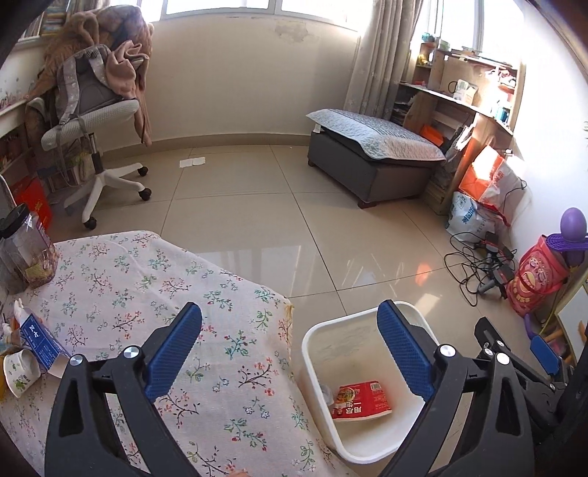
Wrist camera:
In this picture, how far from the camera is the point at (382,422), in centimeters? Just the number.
34.0

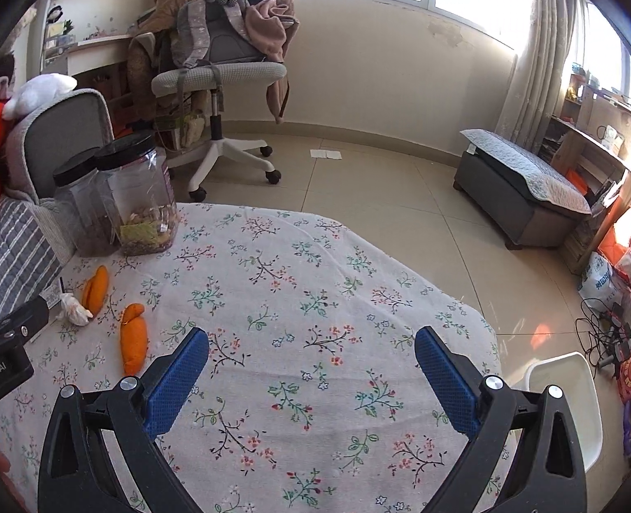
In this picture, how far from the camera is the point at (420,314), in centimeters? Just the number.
29.0

